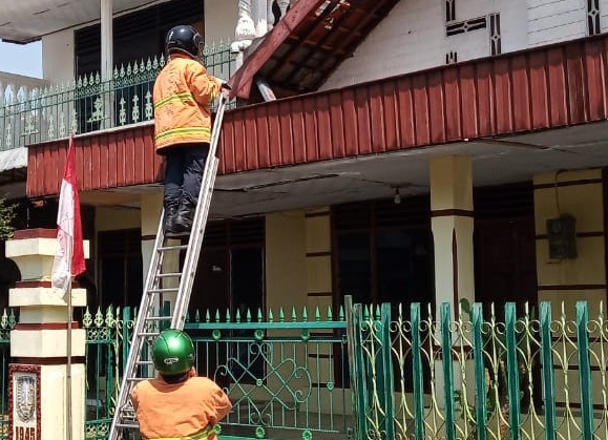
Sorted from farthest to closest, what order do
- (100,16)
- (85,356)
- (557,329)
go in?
(100,16) > (85,356) > (557,329)

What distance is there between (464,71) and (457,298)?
6.70 feet

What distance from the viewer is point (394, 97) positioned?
751 cm

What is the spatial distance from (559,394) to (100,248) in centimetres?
759

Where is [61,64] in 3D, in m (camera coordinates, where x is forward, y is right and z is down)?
(14.81, -3.94, -2.53)

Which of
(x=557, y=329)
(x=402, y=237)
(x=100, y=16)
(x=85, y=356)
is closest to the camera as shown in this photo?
(x=557, y=329)

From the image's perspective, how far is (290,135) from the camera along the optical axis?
26.5 feet

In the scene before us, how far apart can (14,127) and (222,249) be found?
3369mm

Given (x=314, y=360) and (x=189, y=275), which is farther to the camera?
(x=314, y=360)

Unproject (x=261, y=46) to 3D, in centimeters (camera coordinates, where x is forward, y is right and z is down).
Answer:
(888, -40, -167)

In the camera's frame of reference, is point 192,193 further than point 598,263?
No

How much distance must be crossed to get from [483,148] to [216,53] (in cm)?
364

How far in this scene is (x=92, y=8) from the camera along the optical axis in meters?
13.8

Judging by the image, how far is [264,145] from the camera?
8.21 m

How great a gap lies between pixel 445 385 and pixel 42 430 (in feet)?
11.2

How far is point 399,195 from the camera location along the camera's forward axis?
10584 mm

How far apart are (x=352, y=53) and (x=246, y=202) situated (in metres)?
2.12

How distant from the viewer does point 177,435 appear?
492 cm

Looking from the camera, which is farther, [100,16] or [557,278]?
[100,16]

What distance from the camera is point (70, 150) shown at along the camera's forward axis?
7.51 meters

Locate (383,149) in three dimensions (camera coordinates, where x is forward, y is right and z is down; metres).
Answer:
(7.57, 0.64, -0.57)

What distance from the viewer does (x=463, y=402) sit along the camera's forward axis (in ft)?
20.5

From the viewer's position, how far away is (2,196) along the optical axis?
13.3m
